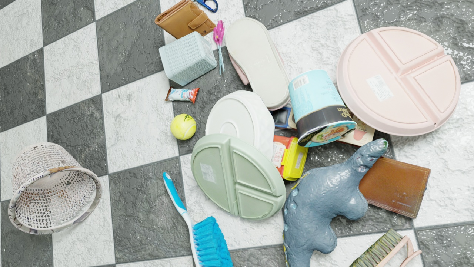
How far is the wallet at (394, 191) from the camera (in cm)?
66.0
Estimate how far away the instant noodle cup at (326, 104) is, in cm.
63.6
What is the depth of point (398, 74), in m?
0.619
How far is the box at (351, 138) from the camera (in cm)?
70.7
